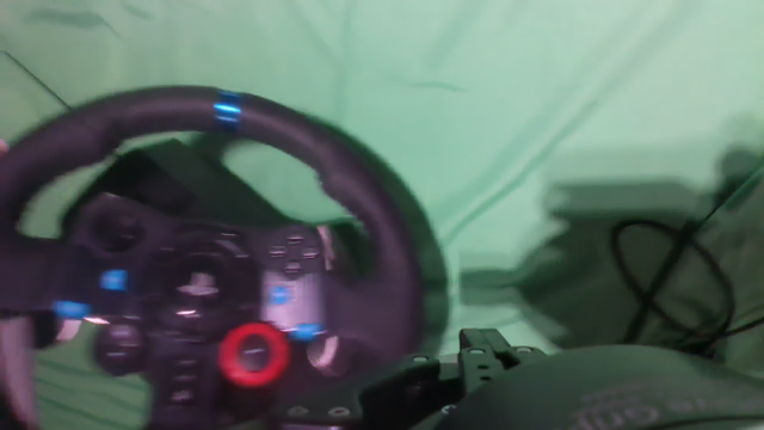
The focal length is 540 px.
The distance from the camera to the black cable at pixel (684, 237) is 16.4 inches.
